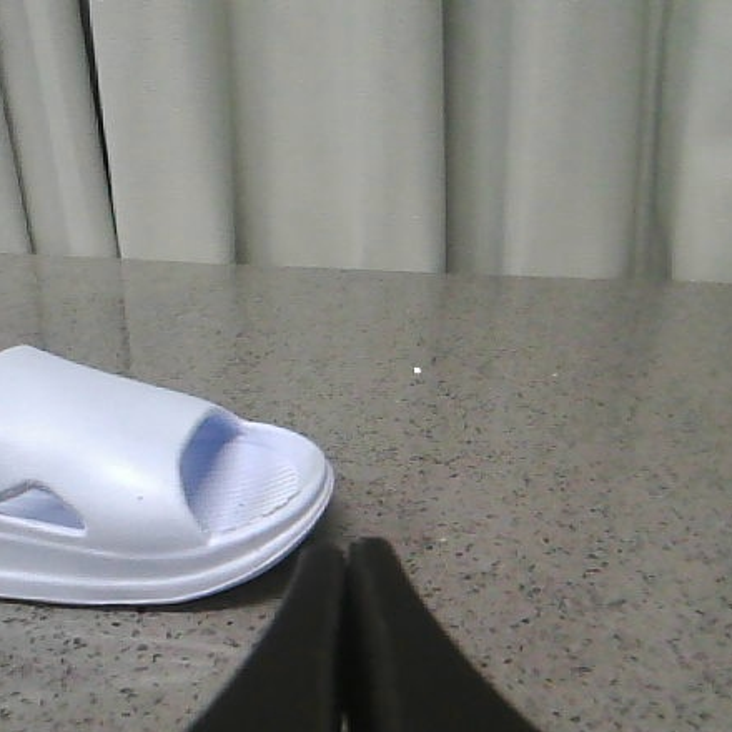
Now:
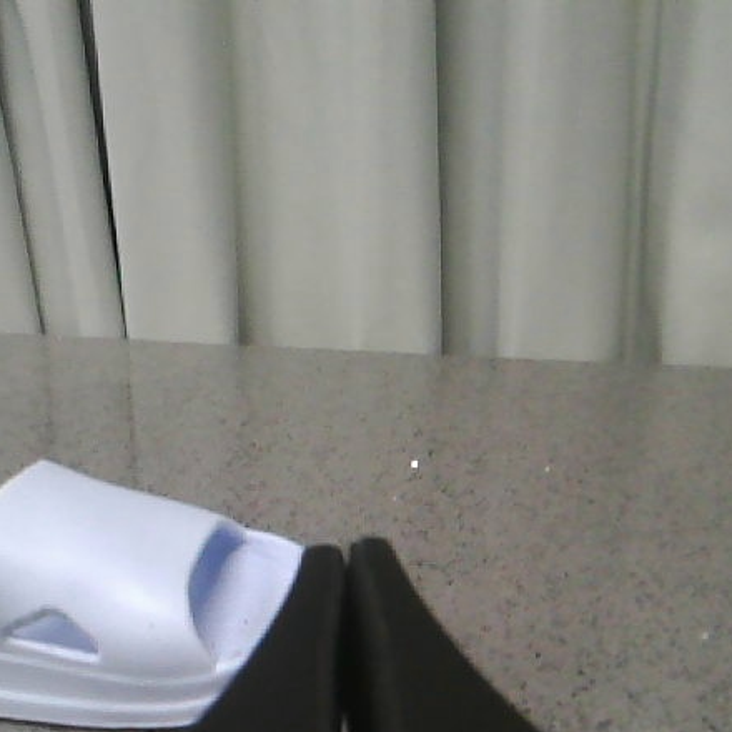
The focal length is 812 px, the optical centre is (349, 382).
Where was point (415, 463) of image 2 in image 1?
[417, 369]
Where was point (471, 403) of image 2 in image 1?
[476, 316]
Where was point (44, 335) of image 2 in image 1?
[34, 254]
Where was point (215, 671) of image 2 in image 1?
[209, 545]
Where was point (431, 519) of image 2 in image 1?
[435, 419]
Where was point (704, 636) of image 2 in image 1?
[721, 524]
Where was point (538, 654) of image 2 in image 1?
[547, 540]
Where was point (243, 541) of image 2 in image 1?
[239, 432]
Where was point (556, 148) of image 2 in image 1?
[567, 50]
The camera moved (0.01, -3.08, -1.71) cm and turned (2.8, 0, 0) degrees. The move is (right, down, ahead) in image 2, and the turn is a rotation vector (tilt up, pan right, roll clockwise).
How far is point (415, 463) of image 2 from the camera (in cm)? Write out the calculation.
In image 1: (417, 369)
Lens distortion: small
With the camera's turn undone = (417, 369) rotated by (-2.8, 0, 0) degrees = (417, 409)
Disparity in y = 409 - 463 = -54 px
Pixels from centre = 409 - 382 = 27 px
Depth = (focal length × move down - pixels from centre × move ahead) / disparity = (812 × (-3.08) - 27 × (-1.71)) / (-54) = (-2500.96 - (-46.17)) / (-54) = -2454.79 / (-54) = 45.5 cm
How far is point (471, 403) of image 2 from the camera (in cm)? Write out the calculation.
In image 1: (476, 316)
Lens distortion: small
With the camera's turn undone = (476, 316) rotated by (-2.8, 0, 0) degrees = (476, 356)
Disparity in y = 356 - 403 = -47 px
Pixels from centre = 356 - 382 = -26 px
Depth = (focal length × move down - pixels from centre × move ahead) / disparity = (812 × (-3.08) - (-26) × (-1.71)) / (-47) = (-2500.96 - 44.46) / (-47) = -2545.42 / (-47) = 54.2 cm
